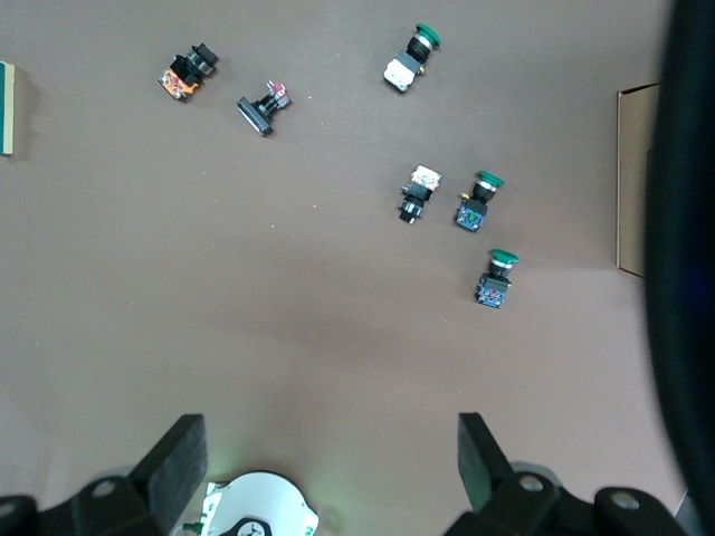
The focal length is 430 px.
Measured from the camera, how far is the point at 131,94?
0.589 metres

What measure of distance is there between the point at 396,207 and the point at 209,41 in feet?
1.091

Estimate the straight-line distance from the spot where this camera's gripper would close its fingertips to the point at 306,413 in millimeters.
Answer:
559

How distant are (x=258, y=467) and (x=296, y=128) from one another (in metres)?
0.544

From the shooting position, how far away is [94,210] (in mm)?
628

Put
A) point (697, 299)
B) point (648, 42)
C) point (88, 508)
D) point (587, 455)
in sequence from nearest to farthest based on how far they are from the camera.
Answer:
point (88, 508), point (697, 299), point (648, 42), point (587, 455)

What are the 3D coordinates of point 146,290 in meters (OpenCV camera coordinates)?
(-0.324, 0.032, 0.654)

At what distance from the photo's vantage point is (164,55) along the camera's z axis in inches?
22.65

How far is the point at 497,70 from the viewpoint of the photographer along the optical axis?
22.25 inches

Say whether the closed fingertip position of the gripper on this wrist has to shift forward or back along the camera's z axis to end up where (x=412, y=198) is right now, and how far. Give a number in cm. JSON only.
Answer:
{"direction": "forward", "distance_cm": 42.4}

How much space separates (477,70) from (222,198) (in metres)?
0.389

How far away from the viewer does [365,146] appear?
0.594 metres

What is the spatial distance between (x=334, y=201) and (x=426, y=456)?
43.3 cm

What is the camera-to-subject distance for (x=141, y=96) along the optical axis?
58.9 centimetres

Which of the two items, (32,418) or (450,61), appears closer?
(450,61)

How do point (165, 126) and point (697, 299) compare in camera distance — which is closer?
point (697, 299)

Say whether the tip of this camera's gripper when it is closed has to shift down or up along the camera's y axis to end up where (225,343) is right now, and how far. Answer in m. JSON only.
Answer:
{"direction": "down", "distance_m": 0.054}

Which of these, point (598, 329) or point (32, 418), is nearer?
point (598, 329)

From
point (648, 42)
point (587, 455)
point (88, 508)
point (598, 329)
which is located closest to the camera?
point (88, 508)

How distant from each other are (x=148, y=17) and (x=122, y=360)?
501 millimetres

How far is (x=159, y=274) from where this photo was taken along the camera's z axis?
2.123ft

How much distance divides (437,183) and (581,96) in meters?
0.222

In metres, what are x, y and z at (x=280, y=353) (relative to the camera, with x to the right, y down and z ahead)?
(-0.122, 0.129, 0.669)

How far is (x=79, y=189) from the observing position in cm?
62.2

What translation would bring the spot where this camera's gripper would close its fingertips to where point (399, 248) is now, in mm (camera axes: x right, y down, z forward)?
(67, -91, 460)

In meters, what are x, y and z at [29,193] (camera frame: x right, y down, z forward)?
(-0.484, -0.111, 0.626)

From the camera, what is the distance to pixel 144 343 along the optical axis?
0.674 m
